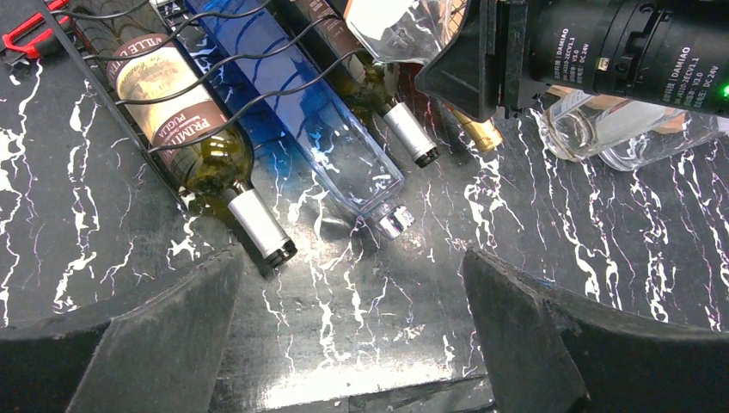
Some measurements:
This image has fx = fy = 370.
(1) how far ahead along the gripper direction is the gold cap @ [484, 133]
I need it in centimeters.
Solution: 25 cm
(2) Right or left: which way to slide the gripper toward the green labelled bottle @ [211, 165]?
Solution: left
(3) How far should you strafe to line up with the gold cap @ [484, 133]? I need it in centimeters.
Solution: 15 cm to the right
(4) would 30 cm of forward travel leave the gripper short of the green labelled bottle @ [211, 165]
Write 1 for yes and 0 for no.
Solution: 0
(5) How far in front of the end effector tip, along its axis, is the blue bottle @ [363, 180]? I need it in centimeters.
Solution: 15 cm
